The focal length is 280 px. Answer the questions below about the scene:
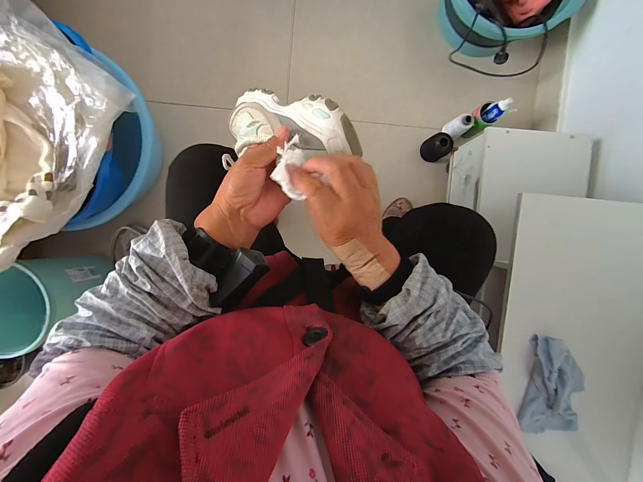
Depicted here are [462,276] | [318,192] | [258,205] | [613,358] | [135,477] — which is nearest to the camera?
[135,477]

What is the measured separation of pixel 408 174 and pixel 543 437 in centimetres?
86.0

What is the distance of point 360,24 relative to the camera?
0.90 metres

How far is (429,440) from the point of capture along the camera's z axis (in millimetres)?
207

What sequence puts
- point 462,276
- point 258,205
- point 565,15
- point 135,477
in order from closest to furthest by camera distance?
point 135,477, point 258,205, point 462,276, point 565,15

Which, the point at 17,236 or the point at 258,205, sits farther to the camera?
the point at 17,236

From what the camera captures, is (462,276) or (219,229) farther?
(462,276)

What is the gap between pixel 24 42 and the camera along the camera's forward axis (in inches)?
20.57

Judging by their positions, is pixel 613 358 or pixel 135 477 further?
pixel 613 358

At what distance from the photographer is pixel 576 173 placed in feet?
2.25

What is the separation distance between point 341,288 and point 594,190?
31.43 inches

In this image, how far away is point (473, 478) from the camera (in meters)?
0.19

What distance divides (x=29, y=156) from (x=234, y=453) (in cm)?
75.1

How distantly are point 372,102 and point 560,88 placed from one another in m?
0.53

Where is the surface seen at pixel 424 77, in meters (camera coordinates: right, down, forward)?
(0.339, -0.537, 0.907)

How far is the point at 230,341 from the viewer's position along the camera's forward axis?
24.6cm

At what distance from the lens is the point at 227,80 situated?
2.887 feet

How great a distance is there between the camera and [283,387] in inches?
8.04

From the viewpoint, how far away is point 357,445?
7.43 inches

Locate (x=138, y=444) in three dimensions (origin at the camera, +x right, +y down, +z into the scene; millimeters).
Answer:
(-107, 120, 162)

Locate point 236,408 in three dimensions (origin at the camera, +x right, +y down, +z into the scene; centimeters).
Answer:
(-5.8, 11.5, 18.9)

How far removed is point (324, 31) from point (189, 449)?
103.9cm

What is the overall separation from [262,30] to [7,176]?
0.76 metres
